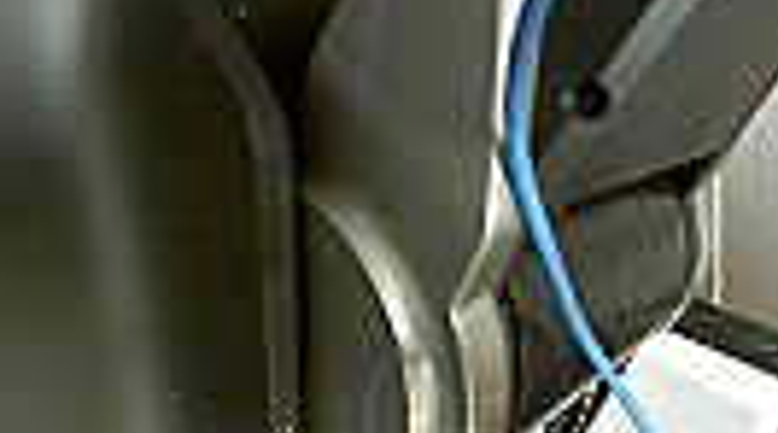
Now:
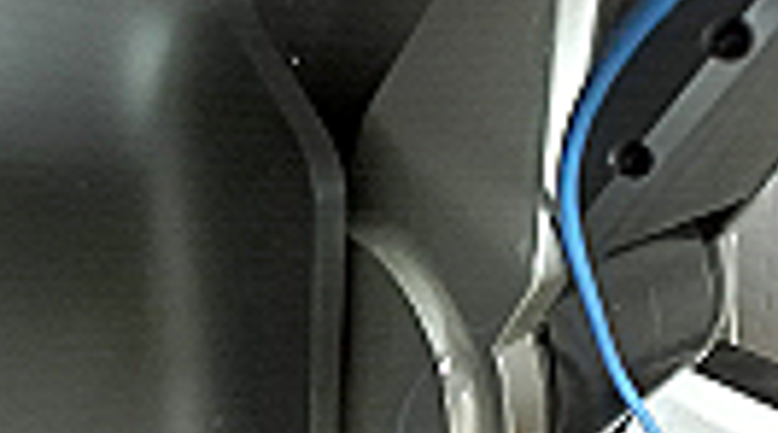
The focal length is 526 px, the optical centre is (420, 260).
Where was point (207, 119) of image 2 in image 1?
[137, 75]
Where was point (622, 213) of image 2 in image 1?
[580, 159]
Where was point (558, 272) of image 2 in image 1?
[515, 223]
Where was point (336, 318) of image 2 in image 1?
[288, 285]
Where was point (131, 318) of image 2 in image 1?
[69, 292]
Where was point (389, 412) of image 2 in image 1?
[348, 381]
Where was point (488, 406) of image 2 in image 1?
[447, 371]
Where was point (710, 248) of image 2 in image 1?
[684, 204]
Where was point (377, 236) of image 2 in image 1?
[327, 197]
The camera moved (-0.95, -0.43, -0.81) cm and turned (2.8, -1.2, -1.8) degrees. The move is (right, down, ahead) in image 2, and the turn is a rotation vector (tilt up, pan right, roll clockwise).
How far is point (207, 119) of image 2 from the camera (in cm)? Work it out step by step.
In image 1: (137, 75)
Lens distortion: small
Corrected for the turn = (137, 75) rotated by (-2.8, 1.2, 1.8) degrees = (161, 97)
Disparity in x = 161 - 207 = -46 px
Pixels from centre = 161 - 420 = -259 px
Depth = (focal length * move right - pixels from centre * move ahead) / disparity = (526 * (-0.95) - (-259) * (-0.81)) / (-46) = (-499.7 - 209.79) / (-46) = -709.49 / (-46) = 15.4 cm
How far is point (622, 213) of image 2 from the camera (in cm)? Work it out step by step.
In image 1: (580, 159)
Lens distortion: small
Corrected for the turn = (580, 159) rotated by (-2.8, 1.2, 1.8) degrees = (593, 190)
Disparity in x = 593 - 622 = -29 px
Pixels from centre = 593 - 420 = 173 px
Depth = (focal length * move right - pixels from centre * move ahead) / disparity = (526 * (-0.95) - 173 * (-0.81)) / (-29) = (-499.7 - (-140.13)) / (-29) = -359.57 / (-29) = 12.4 cm
